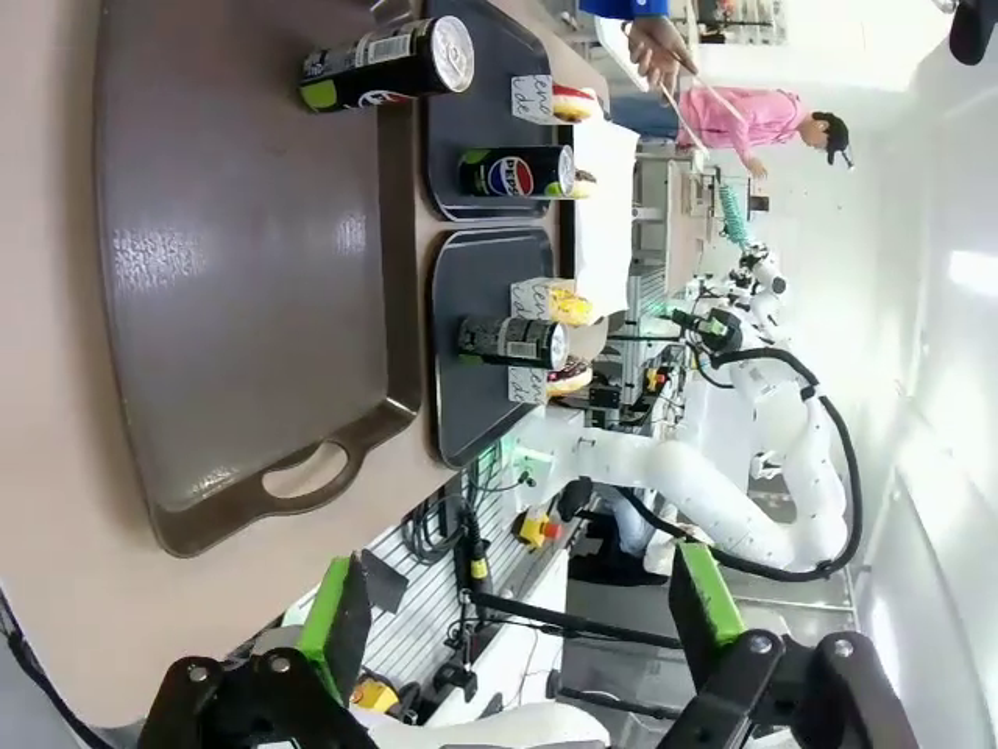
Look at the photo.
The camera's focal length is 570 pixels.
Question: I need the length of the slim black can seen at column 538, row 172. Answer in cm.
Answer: At its longest, the slim black can seen at column 538, row 172 measures roughly 12.2 cm.

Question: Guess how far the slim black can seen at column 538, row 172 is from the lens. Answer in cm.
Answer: Relative to the camera, the slim black can seen at column 538, row 172 sits at a depth of 54.6 cm.

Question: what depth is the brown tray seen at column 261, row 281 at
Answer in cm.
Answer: In camera coordinates, the brown tray seen at column 261, row 281 has a depth of 34.9 cm.

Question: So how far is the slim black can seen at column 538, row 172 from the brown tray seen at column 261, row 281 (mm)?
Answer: Taking depth into account, the slim black can seen at column 538, row 172 and the brown tray seen at column 261, row 281 are 315 mm apart.

